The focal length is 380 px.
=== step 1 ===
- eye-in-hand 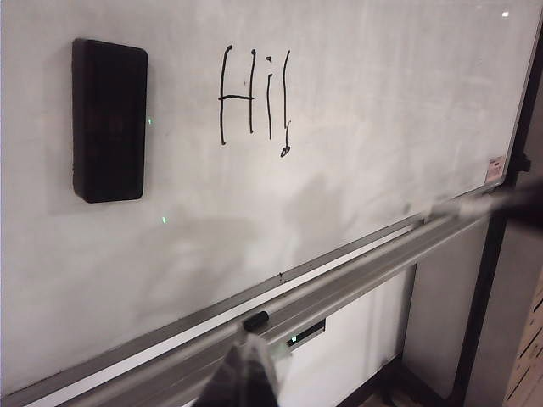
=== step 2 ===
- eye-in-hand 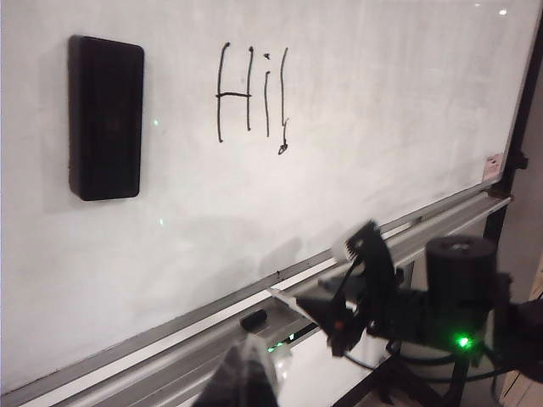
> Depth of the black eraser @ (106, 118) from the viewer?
12.0 inches.
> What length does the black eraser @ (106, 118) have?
4.9 inches.
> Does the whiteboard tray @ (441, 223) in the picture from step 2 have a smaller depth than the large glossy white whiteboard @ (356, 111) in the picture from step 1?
No.
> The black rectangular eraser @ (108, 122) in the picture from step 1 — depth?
12.0 inches.
